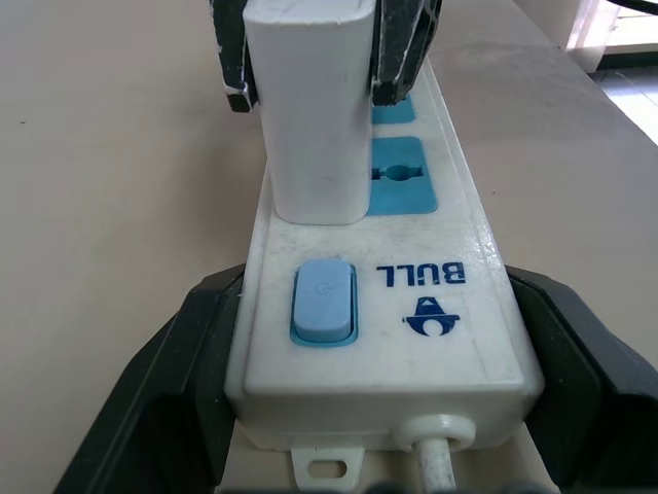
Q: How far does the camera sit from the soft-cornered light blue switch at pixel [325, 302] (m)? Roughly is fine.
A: Roughly 0.08 m
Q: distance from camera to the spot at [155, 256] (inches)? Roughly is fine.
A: Roughly 5 in
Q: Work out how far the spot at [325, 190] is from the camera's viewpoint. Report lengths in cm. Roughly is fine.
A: Roughly 9 cm
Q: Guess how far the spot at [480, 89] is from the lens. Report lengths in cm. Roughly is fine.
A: Roughly 21 cm
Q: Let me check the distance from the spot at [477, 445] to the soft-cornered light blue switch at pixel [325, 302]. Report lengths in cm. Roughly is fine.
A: Roughly 5 cm
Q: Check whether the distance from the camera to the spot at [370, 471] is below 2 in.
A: No
